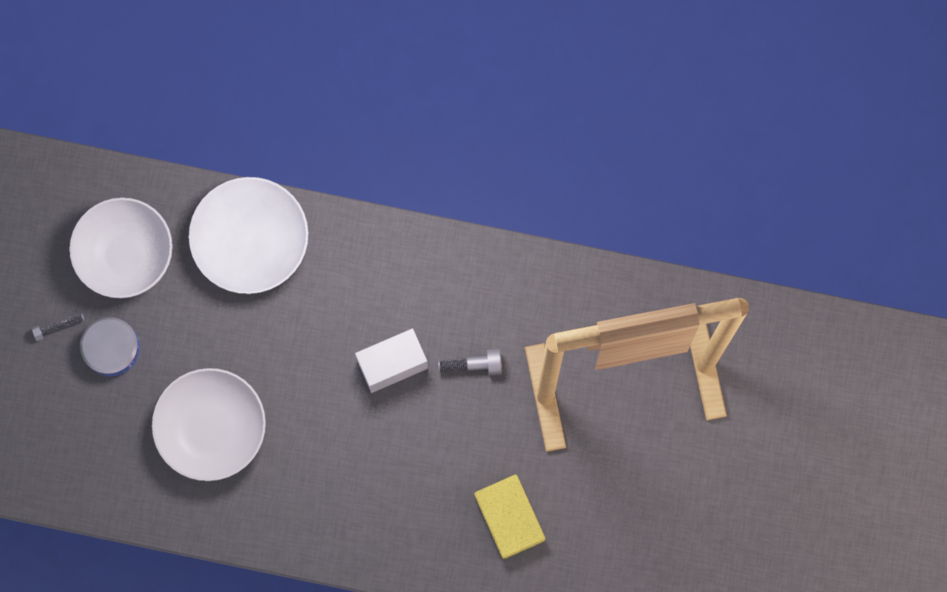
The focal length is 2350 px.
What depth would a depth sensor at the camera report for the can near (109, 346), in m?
3.50 m
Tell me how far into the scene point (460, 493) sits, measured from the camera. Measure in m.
3.49 m
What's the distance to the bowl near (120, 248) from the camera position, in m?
3.56 m
